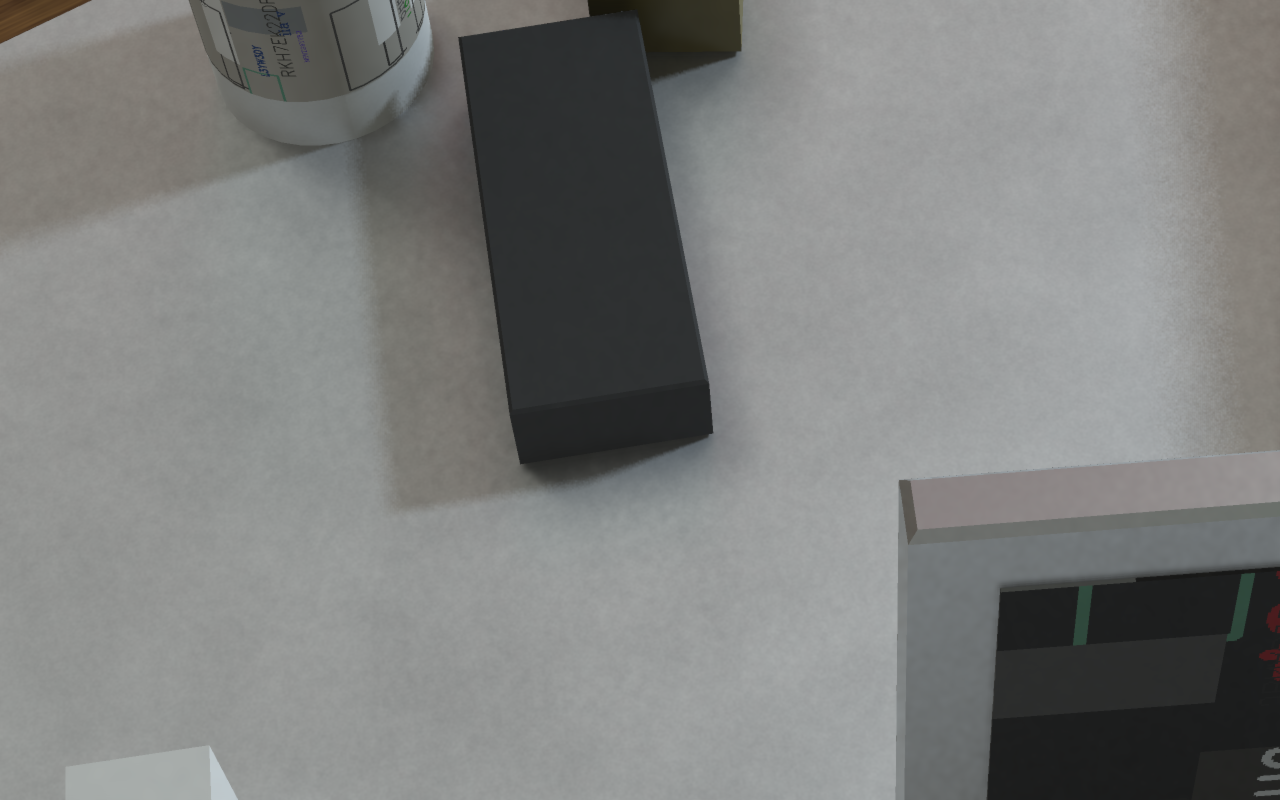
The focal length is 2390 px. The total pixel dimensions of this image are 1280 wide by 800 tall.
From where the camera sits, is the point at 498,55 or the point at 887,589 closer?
the point at 887,589

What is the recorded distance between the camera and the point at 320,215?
51.6 cm

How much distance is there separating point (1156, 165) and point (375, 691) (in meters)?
0.20

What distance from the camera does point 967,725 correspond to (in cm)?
25.0

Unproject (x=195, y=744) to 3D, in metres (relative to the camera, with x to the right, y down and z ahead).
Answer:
(-0.084, 0.065, 0.449)

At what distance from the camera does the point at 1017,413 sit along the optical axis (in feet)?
1.56

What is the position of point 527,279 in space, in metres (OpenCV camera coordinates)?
(-0.023, -0.024, 0.478)

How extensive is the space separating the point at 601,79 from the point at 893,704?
14.9 cm

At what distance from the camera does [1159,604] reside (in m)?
0.23

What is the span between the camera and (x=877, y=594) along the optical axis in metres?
0.46

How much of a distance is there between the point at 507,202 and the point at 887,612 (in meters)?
0.12

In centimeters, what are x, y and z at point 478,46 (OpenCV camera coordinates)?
(-3.5, -7.6, 51.2)

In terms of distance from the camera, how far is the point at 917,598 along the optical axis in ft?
0.76

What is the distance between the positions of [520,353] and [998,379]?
3.81 inches

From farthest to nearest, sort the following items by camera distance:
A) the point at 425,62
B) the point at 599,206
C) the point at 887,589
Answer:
the point at 425,62, the point at 599,206, the point at 887,589

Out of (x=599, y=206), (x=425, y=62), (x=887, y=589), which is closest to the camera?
(x=887, y=589)

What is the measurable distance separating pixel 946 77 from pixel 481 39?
0.335 ft

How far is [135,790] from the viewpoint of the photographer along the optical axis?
16.42 inches

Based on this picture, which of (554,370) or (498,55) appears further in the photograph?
(498,55)

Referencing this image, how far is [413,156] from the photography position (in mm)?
523

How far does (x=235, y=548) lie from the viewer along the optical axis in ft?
1.55

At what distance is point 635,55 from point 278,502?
0.400ft

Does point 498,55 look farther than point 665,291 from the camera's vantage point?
Yes
